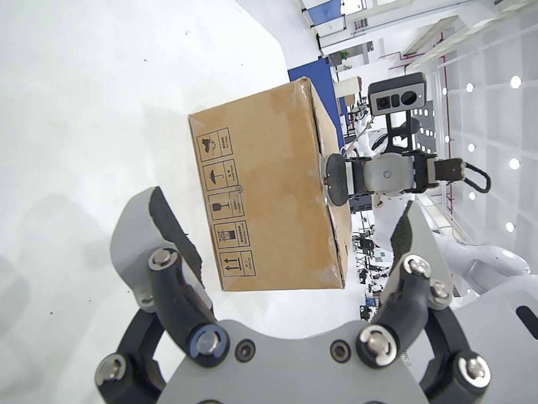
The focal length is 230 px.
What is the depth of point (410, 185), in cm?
25.9
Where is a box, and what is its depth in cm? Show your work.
Pixel: (262, 147)
Edge pixels: (257, 94), (292, 288)
Size in the image = √((292 - 257)² + (288 - 94)²) = 197 px
Actual size ≈ 23.3 cm
Depth = focal length × actual size / size in the image = 230 × 23.3 / 197 = 27.2 cm
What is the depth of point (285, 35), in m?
3.668
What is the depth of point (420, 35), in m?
6.052
